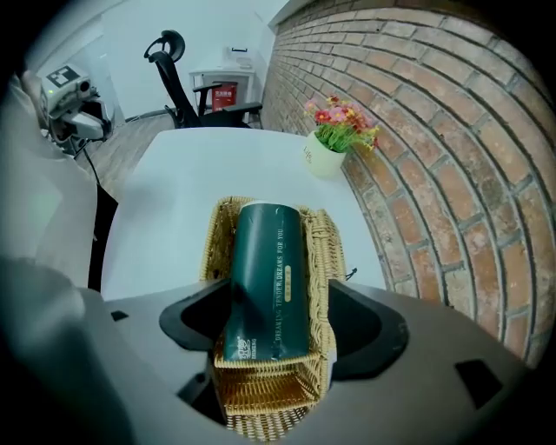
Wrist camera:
Euclidean distance the surface at 217,236 to the surface at 200,140: 13.5 inches
lens-to-surface at 354,261 distance: 10.2 inches
camera range to the surface at 216,114: 31.9 inches
the surface at 200,140 z distance from camera: 12.3 inches
the surface at 217,236 range from camera: 5.4 inches
camera range to the surface at 303,110: 22.7 inches
direct distance the surface at 216,114–the surface at 354,261: 49.6 inches
